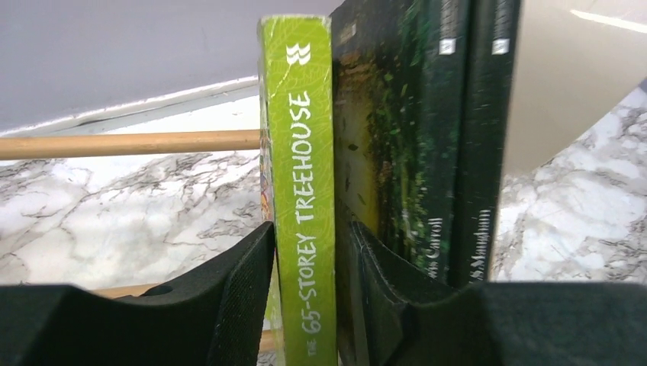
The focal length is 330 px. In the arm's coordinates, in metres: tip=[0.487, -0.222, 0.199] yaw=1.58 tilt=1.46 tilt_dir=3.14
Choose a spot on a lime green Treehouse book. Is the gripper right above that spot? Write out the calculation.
Lime green Treehouse book: pixel (295, 62)
Going straight down, the gripper lands at: (310, 228)
Offset right in the image ≈ -0.012 m
Offset up in the image ≈ 0.033 m
Image right, in the arm's axes = (cos(yaw), sin(yaw)) = (cos(1.58), sin(1.58)) = (-0.009, 1.000)
Image up, in the arm's axes = (-sin(yaw), cos(yaw)) = (-1.000, -0.009)
Move = offset right × image right + offset up × image up = -0.012 × (-0.009, 1.000) + 0.033 × (-1.000, -0.009) = (-0.033, -0.012) m
New position = tip + move = (0.487, -0.222) + (-0.033, -0.012) = (0.454, -0.234) m
Length of the move = √((-0.033)² + (-0.012)²) = 0.035 m
Lined up (within 0.02 m)? 0.035 ≥ 0.02, so no
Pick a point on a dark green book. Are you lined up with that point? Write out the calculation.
Dark green book: pixel (477, 148)
Going straight down, the gripper lands at: (310, 228)
Offset right in the image ≈ 0.047 m
Offset up in the image ≈ 0.001 m
Image right, in the arm's axes = (cos(yaw), sin(yaw)) = (cos(1.58), sin(1.58)) = (-0.009, 1.000)
Image up, in the arm's axes = (-sin(yaw), cos(yaw)) = (-1.000, -0.009)
Move = offset right × image right + offset up × image up = 0.047 × (-0.009, 1.000) + 0.001 × (-1.000, -0.009) = (-0.001, 0.047) m
New position = tip + move = (0.487, -0.222) + (-0.001, 0.047) = (0.486, -0.175) m
Length of the move = √((-0.001)² + 0.047²) = 0.047 m
Lined up (within 0.02 m)? 0.047 ≥ 0.02, so no
